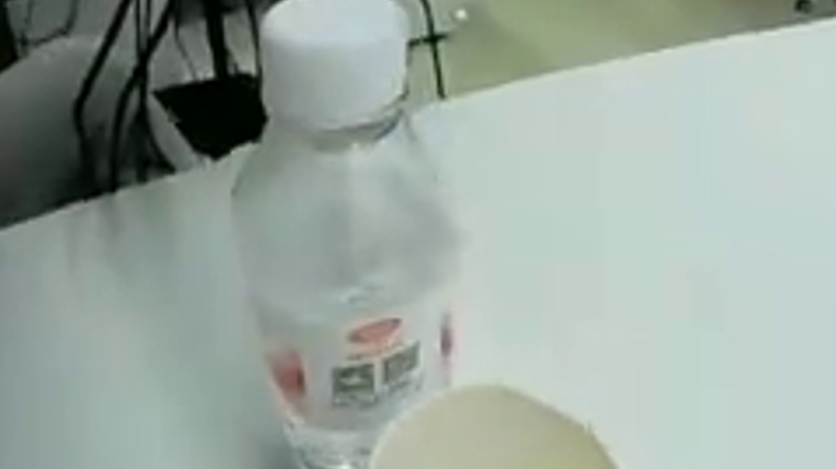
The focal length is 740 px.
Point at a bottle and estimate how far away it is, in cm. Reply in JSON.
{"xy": [344, 236], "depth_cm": 16.7}
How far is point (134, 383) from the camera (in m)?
0.29
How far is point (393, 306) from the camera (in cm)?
18.0
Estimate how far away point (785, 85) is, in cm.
49.8
